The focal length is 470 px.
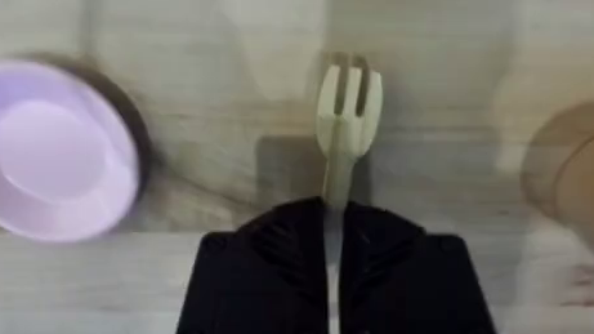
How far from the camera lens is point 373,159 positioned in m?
0.21

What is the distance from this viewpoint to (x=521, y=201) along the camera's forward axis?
0.22 metres

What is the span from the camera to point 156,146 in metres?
0.21

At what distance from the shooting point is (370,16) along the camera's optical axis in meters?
0.19

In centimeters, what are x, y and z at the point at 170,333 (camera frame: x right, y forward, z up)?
(-6.6, 25.1, -8.8)

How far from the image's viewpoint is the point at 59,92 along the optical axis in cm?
19.3

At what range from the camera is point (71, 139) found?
0.20 meters

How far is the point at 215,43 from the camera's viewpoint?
0.629 ft

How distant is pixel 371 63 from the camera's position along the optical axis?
193mm

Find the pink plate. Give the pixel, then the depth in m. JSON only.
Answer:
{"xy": [35, 148], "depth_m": 0.207}

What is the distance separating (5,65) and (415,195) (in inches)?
6.92

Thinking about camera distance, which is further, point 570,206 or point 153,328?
point 153,328

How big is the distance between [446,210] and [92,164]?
0.16 metres

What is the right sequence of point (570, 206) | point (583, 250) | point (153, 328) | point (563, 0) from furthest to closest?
point (153, 328) → point (583, 250) → point (570, 206) → point (563, 0)

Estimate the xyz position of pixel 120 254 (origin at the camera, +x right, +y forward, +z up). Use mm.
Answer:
(-85, 233, -42)

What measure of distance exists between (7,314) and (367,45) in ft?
0.73

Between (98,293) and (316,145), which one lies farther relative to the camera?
(98,293)

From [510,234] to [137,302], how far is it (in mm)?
190
